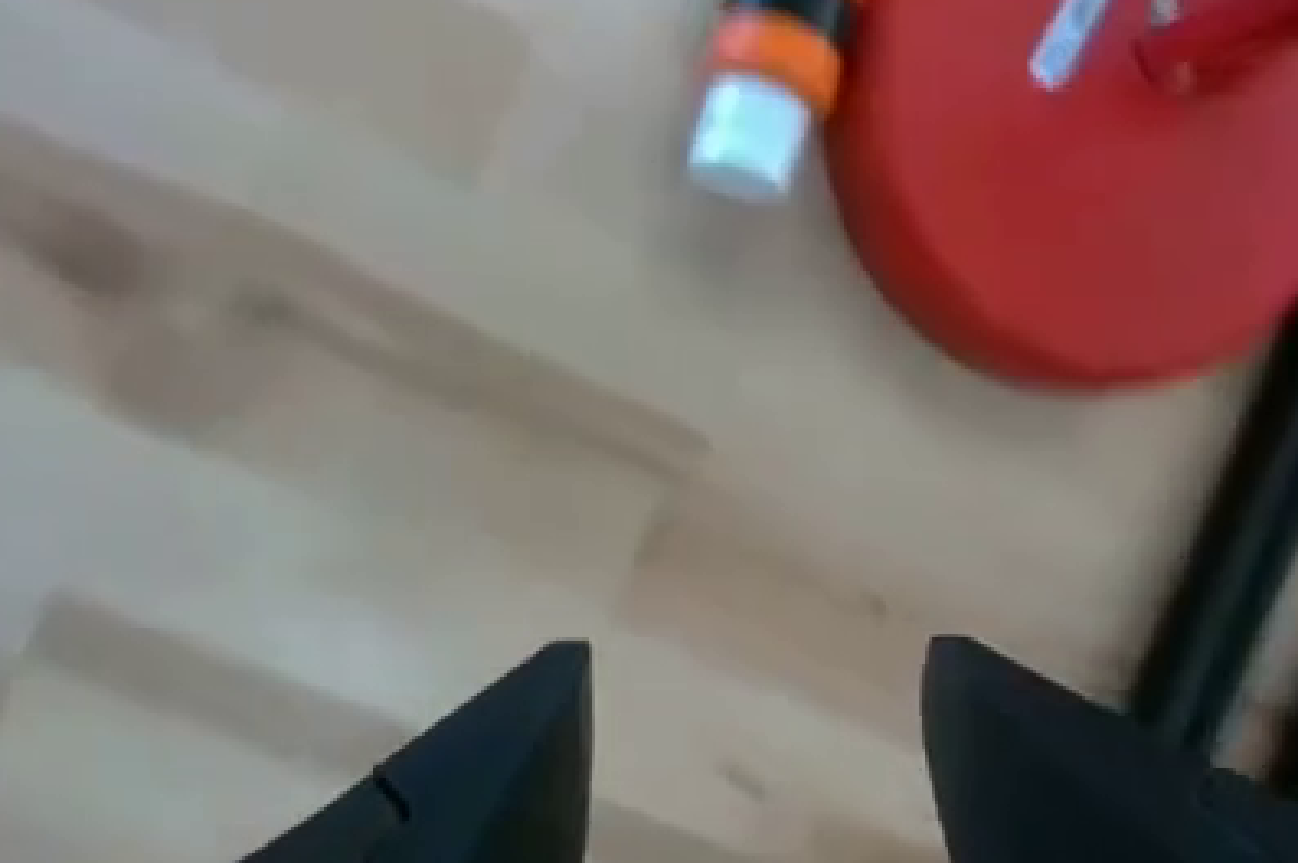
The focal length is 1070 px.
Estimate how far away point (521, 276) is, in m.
0.275
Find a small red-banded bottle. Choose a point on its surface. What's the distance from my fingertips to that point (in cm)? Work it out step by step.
Where the fingertips would meet: at (785, 692), depth ≈ 10.9 cm
Small red-banded bottle: at (769, 73), depth ≈ 25.5 cm
Ahead = object depth - fingertip depth = 25.5 - 10.9 = 14.6 cm
Right of the fingertips ≈ 1.1 cm
Down from the fingertips ≈ -12.3 cm
Total distance = √(ahead² + right² + down²) = √(14.6² + 1.1² + (-12.3)²) = 19.1 cm
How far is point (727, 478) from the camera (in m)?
0.288
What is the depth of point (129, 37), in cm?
25.5
